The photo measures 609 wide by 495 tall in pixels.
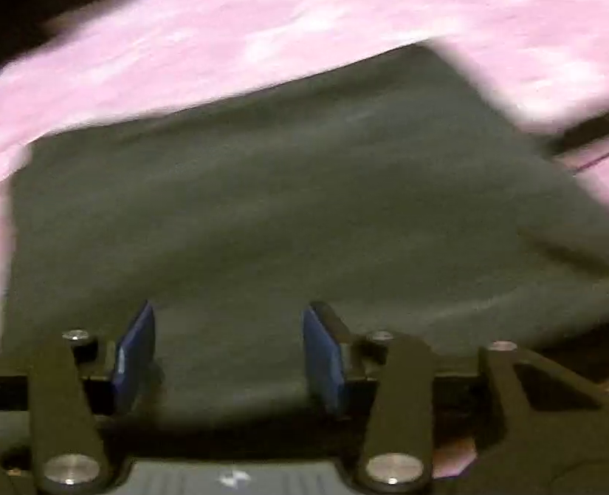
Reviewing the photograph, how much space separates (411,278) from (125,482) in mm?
188

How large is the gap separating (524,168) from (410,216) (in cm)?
7.9

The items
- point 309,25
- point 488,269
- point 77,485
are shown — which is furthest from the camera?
point 309,25

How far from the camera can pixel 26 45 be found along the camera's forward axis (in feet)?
1.58

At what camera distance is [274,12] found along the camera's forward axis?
55.0 centimetres

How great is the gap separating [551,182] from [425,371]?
22.6 centimetres

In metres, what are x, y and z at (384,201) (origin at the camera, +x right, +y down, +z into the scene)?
(0.039, -0.022, 0.266)

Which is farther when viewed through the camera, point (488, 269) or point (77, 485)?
point (488, 269)

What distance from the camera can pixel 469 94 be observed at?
334 mm

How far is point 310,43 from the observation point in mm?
494

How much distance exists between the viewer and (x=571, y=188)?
0.28 metres

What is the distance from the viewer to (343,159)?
0.934 ft

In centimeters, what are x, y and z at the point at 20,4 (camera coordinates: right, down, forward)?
(-29.8, -25.4, 48.6)

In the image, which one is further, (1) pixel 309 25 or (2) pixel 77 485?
(1) pixel 309 25

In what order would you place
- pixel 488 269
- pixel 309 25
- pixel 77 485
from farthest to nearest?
pixel 309 25 > pixel 488 269 > pixel 77 485

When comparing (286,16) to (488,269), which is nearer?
(488,269)

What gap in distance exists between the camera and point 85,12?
551 mm

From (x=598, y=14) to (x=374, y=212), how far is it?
1.848ft

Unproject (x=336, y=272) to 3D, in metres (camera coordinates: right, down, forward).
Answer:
(0.014, 0.011, 0.237)

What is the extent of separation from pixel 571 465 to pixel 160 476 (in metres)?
0.05

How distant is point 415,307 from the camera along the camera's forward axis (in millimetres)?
225

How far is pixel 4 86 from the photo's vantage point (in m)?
0.43

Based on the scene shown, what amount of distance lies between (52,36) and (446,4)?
44.6cm
